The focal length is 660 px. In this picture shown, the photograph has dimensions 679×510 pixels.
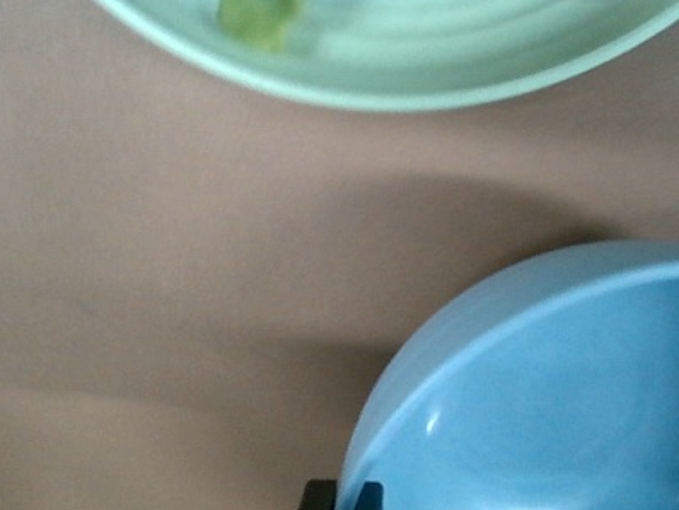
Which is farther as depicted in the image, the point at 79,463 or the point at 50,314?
the point at 79,463

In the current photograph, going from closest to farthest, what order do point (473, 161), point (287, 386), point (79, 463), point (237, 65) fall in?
point (237, 65)
point (473, 161)
point (287, 386)
point (79, 463)

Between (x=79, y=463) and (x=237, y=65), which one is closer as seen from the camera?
(x=237, y=65)

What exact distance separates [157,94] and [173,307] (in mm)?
64

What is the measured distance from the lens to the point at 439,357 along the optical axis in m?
0.127

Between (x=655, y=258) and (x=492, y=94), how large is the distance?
5.1cm

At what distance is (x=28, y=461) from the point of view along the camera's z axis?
9.39 inches

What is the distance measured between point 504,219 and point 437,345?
6.3cm

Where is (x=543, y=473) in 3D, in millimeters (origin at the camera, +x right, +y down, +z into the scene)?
(62, 66, 193)

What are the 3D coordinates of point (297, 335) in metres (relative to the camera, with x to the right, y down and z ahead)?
(-0.013, 0.025, 0.205)

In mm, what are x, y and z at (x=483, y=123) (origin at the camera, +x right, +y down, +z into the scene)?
(38, -34, 174)

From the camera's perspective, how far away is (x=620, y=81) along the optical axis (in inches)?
6.52

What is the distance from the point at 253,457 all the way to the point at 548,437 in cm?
9.9

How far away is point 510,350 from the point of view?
0.181 m

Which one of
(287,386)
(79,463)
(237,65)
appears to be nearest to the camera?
(237,65)

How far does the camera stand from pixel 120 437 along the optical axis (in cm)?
22.9

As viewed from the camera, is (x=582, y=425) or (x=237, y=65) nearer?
(x=237, y=65)

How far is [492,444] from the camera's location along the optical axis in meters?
0.191

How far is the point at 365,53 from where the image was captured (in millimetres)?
159

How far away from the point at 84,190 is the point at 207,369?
0.216 feet

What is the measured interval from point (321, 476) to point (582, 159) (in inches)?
5.27

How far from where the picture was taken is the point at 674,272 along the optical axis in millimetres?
114

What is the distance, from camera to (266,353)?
20.9 centimetres
